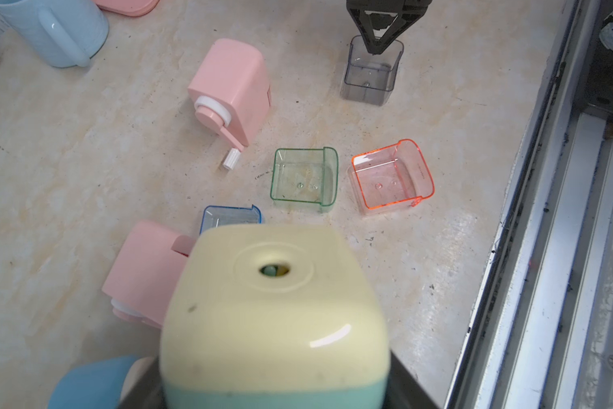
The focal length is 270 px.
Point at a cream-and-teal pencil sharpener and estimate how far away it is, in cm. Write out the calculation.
Pixel: (275, 330)
Edge pixels: (166, 316), (383, 316)
Span in pixels = 383 - 166 = 217 px
Actual span ≈ 4.7 cm
Distance = focal length × actual span / span in pixels = 270 × 4.7 / 217 = 5.8 cm
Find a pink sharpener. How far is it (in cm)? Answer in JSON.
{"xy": [230, 92], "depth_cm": 23.4}
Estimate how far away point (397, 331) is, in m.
0.224
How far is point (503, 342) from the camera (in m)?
0.216
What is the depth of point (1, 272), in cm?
27.8
